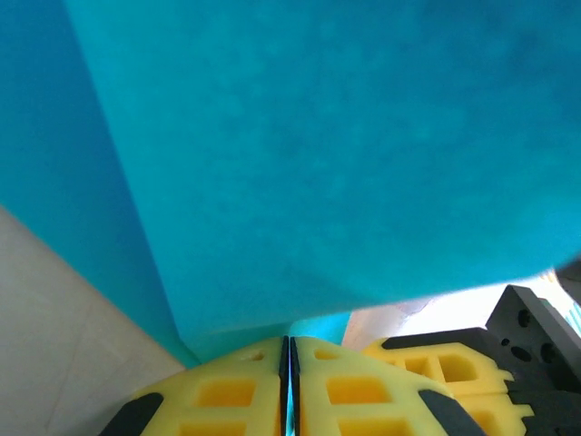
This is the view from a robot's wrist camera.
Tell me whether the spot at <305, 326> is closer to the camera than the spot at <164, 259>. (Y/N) N
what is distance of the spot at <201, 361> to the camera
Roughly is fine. Roughly 3 inches
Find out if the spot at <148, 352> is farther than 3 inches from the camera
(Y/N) N
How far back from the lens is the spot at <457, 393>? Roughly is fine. Roughly 4 inches
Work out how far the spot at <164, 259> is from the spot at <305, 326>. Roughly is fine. Roughly 2 inches
